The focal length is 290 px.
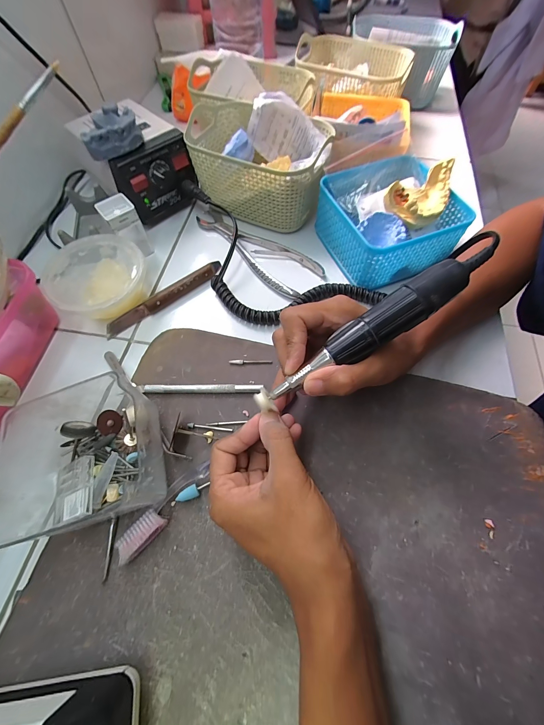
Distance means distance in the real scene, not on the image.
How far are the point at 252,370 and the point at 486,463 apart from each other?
0.227 meters

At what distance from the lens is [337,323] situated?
21.3 cm

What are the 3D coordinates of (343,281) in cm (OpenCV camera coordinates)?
(8.7, -9.8, 35.3)

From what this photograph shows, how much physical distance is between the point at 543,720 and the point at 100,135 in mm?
595

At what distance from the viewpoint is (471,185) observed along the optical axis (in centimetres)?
46.5

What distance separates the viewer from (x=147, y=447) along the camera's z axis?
0.240m

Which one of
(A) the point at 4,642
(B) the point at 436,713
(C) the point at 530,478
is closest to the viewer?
(B) the point at 436,713

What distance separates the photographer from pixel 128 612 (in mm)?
203

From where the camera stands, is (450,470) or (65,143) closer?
(450,470)

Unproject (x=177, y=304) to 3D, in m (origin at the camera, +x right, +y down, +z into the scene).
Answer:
(-0.111, -0.067, 0.341)

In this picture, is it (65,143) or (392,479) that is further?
(65,143)

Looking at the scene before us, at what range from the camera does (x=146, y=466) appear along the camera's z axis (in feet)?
0.763

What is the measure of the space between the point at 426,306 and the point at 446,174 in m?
0.218

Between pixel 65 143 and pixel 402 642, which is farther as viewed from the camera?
pixel 65 143

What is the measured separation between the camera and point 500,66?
1.149 metres

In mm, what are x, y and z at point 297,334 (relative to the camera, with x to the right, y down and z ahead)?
(19, -19, 205)

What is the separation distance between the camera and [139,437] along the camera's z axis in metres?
0.240

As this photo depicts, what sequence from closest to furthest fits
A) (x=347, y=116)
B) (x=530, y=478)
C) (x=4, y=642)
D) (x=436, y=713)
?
(x=436, y=713) → (x=4, y=642) → (x=530, y=478) → (x=347, y=116)

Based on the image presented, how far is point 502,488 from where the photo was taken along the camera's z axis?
9.18 inches

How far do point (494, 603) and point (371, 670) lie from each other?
11.4cm

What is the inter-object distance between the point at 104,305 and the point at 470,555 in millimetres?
384

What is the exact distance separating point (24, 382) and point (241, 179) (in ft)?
1.037

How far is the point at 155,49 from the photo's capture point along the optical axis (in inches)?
23.41
